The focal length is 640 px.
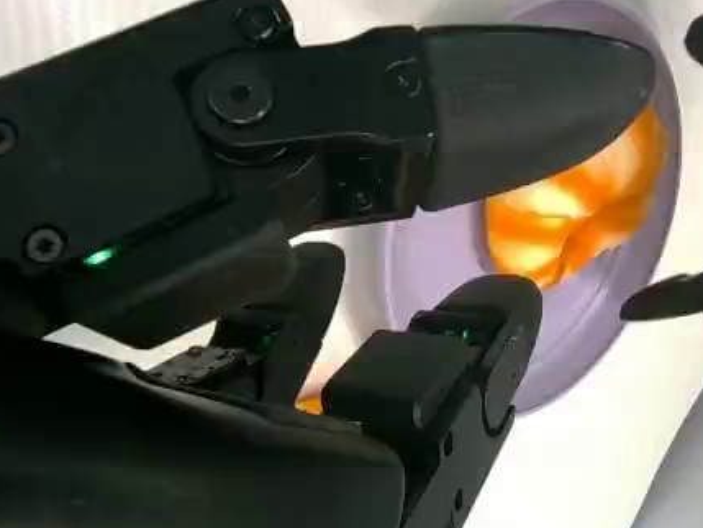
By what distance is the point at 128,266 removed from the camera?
76 millimetres

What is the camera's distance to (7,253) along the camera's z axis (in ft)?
0.239

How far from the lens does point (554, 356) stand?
36.6cm

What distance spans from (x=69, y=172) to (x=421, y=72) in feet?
0.147

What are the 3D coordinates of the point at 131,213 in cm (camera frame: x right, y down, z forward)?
(-2.4, -0.5, 7.4)

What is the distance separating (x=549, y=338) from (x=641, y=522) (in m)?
0.307

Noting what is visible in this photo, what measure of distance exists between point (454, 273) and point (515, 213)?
0.040 m

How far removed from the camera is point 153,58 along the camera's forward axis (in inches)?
3.15

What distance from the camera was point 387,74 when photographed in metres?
0.085

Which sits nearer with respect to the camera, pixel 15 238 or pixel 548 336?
pixel 15 238

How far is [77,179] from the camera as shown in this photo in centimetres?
7.4

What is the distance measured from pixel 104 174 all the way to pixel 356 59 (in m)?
0.034

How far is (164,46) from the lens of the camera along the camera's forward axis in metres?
0.081

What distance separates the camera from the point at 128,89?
78 mm

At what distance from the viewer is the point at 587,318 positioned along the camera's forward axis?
0.375m

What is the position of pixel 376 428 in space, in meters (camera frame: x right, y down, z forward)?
(0.004, 0.027, 0.104)

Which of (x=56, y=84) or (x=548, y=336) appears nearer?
(x=56, y=84)

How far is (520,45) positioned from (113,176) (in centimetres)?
5.8

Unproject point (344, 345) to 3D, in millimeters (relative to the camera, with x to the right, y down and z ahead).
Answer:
(-3, 37, 289)
